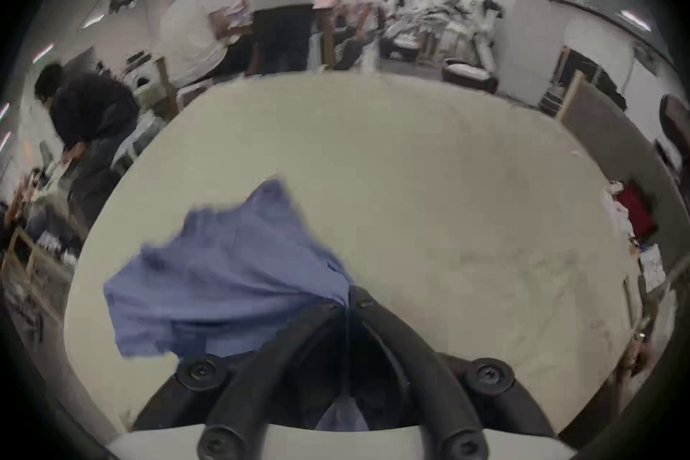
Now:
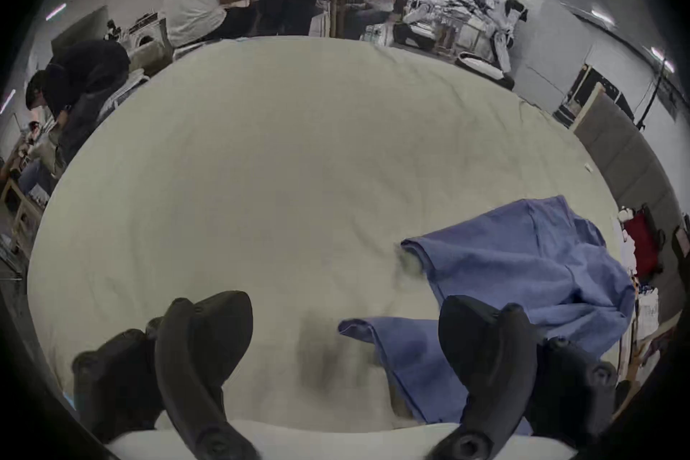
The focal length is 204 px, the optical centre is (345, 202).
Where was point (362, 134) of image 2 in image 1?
[406, 173]
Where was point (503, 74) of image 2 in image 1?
[488, 74]
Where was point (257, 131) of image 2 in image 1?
[327, 179]
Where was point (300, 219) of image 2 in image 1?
[389, 242]
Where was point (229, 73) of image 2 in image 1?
[264, 120]
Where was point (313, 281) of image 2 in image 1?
[410, 280]
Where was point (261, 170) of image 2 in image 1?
[347, 212]
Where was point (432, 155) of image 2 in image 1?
[455, 182]
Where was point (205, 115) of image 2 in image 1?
[267, 165]
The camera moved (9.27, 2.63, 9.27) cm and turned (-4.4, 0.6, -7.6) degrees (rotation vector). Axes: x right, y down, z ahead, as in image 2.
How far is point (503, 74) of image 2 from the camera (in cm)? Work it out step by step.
Match in image 1: (488, 74)
Lens distortion: too large to triangulate
Depth ≈ 150.3 cm
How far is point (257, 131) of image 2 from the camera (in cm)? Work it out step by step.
Match in image 1: (327, 179)
Lens distortion: too large to triangulate
Depth ≈ 25.3 cm
